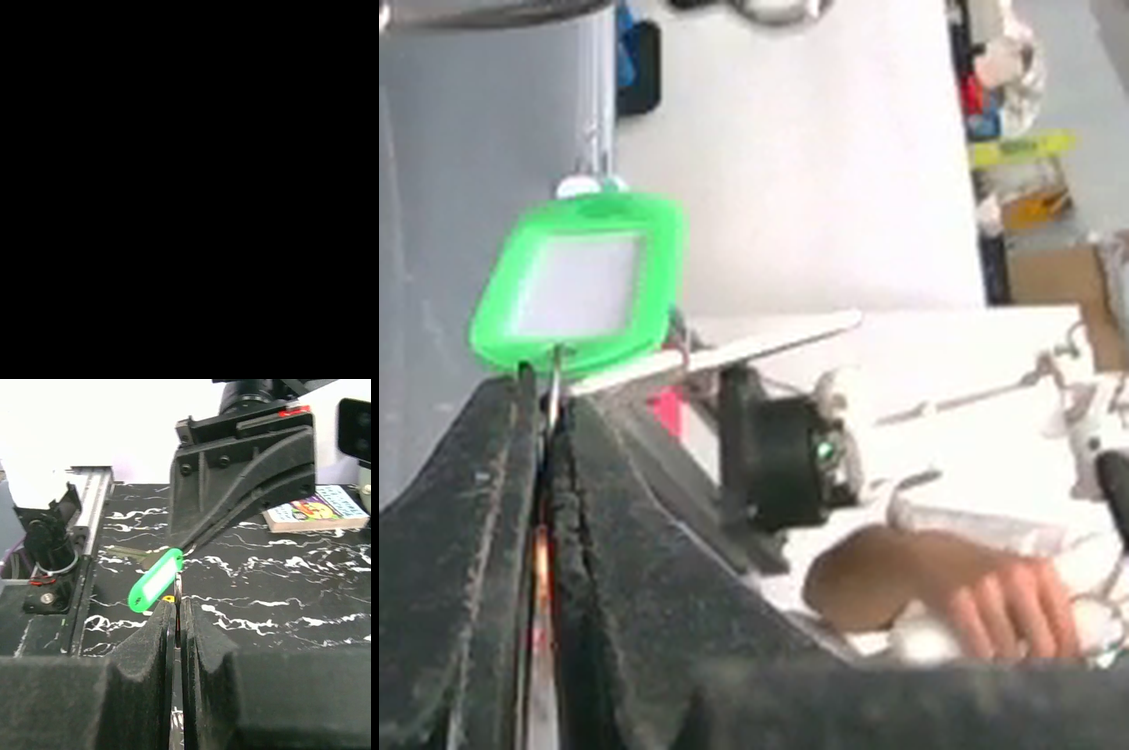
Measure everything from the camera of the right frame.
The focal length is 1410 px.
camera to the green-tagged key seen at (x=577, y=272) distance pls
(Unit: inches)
6
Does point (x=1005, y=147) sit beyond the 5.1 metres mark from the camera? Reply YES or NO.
NO
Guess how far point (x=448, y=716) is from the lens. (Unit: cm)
7
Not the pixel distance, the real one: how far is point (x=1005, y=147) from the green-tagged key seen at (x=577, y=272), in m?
2.40
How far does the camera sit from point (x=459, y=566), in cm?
9
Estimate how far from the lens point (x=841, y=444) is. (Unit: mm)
1098
